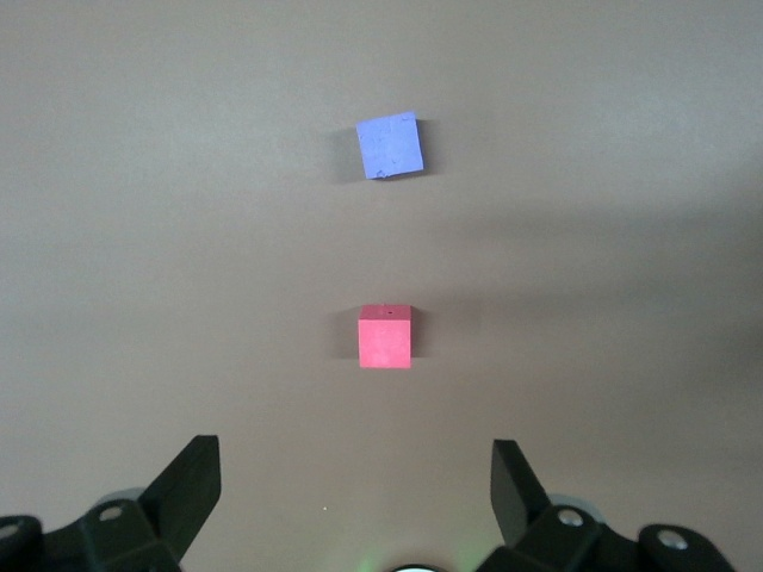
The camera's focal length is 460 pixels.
How far forward of the tool tip is the red-pink cube @ (383, 324), along the tool axis?
Options: 17.5 centimetres | 8.4 centimetres | 36.5 centimetres | 4.0 centimetres
=> 36.5 centimetres
Work out where to send the fingers, relative to themselves, to reach the purple-blue cube @ (390, 149).
Options: 1.5 centimetres to the right, 18.1 centimetres down and 33.3 centimetres forward | 1.5 centimetres to the right, 18.1 centimetres up and 33.3 centimetres forward
=> 1.5 centimetres to the right, 18.1 centimetres up and 33.3 centimetres forward
